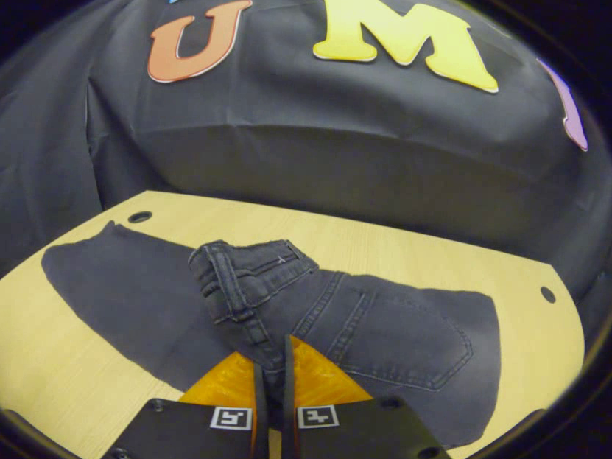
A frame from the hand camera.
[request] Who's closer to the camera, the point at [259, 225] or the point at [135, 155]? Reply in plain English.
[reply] The point at [259, 225] is closer to the camera.
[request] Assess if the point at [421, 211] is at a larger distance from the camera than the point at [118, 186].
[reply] No
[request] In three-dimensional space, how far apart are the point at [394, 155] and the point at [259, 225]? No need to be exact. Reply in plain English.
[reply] Roughly 291 millimetres in a straight line.
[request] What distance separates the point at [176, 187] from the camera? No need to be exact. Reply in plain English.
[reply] Approximately 544 millimetres.
